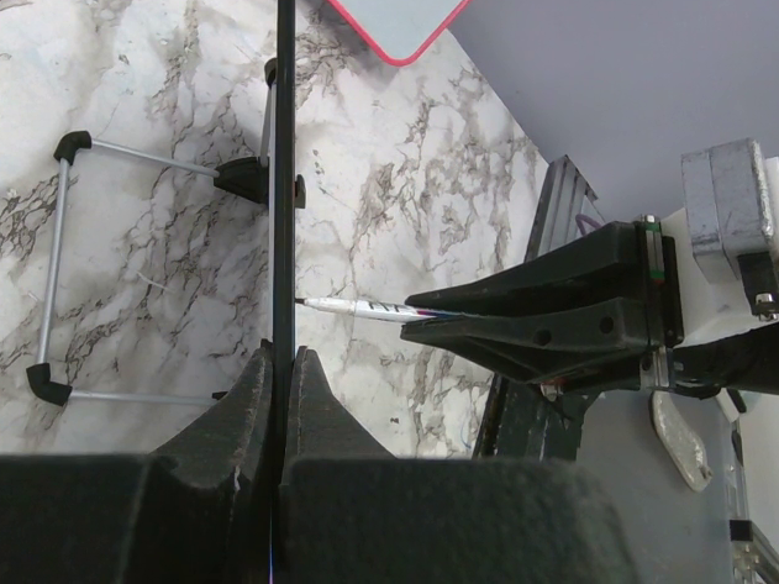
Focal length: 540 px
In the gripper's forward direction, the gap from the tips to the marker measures 4.1 in.
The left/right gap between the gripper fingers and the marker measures 2.2 in right.
